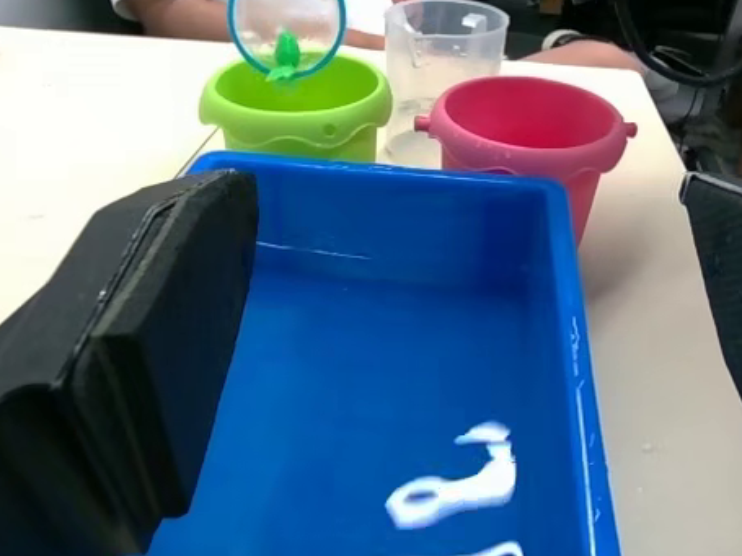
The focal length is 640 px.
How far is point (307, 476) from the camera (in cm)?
24.1
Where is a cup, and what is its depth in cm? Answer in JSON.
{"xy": [444, 43], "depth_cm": 37.4}
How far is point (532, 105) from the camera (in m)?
0.371
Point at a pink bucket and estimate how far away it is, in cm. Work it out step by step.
Position in the image: (534, 127)
Opposite edges: (446, 91), (599, 175)
Apparent size = √((599 - 446)² + (175 - 91)²) = 175 px
Physical size ≈ 10.1 cm
Depth = focal length · physical size / apparent size = 640 · 10.1 / 175 = 36.9 cm
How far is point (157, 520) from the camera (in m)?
0.068
